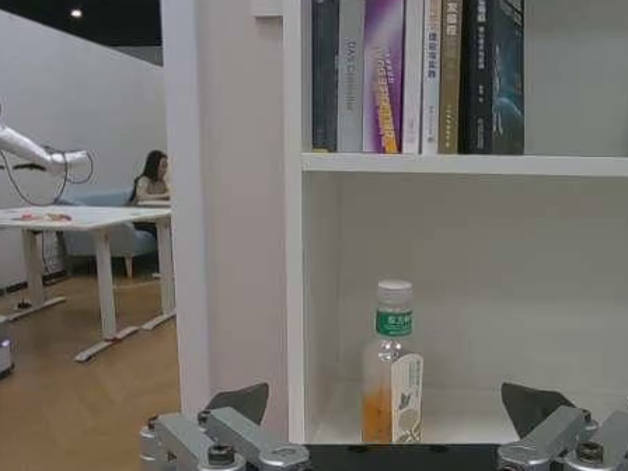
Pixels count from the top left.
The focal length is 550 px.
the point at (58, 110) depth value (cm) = 494
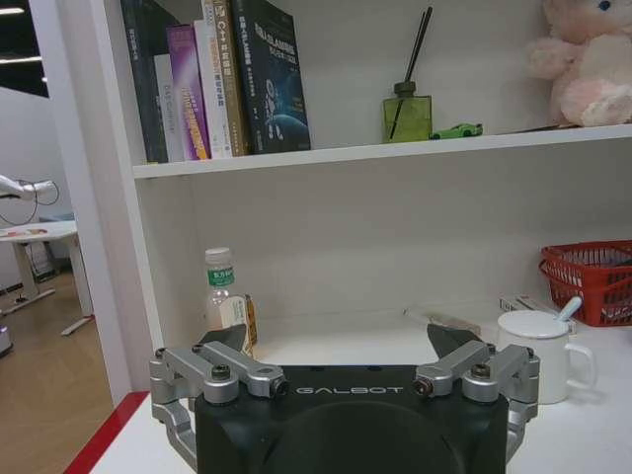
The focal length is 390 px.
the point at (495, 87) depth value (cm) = 76
